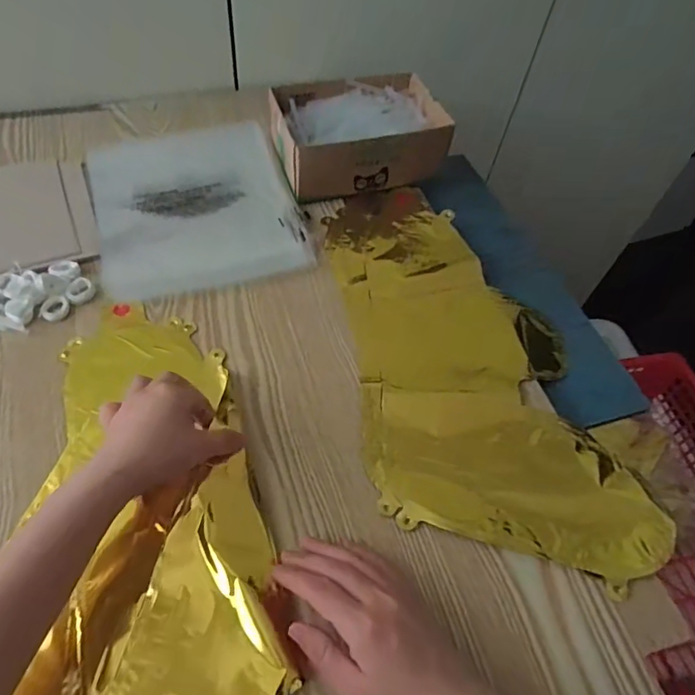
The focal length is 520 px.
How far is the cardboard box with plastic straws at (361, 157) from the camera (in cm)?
60.6
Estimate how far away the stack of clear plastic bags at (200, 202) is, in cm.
57.3
